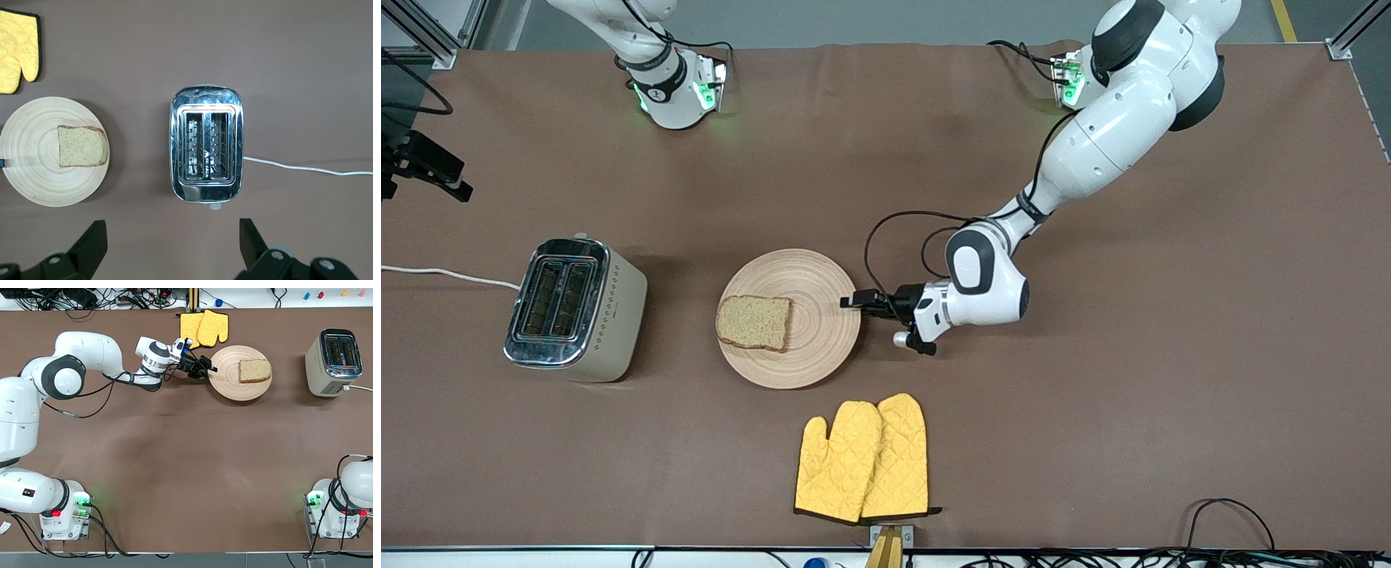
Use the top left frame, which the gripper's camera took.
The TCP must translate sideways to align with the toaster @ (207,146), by 5.4 cm to the right.
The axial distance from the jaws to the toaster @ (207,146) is 31.5 cm.
